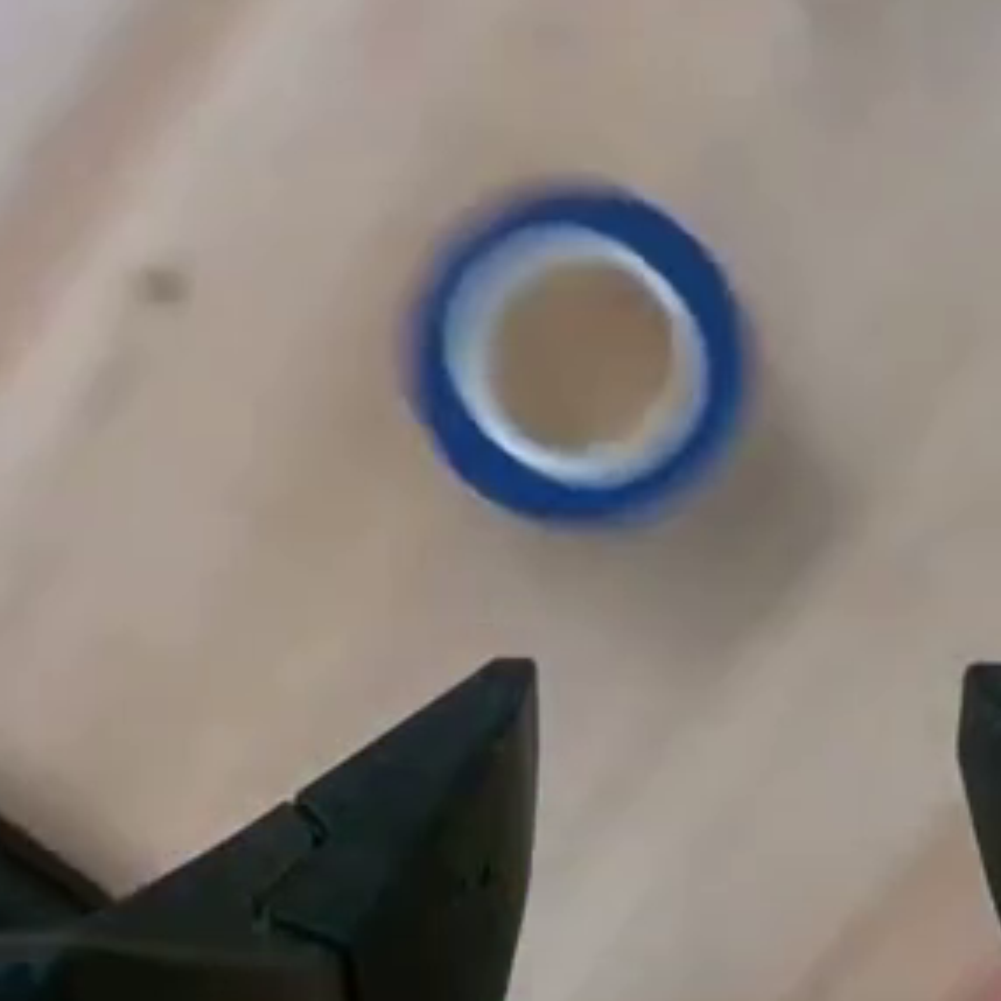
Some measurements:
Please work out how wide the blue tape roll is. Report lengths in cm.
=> 6.0 centimetres
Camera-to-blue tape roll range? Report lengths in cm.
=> 20.2 centimetres
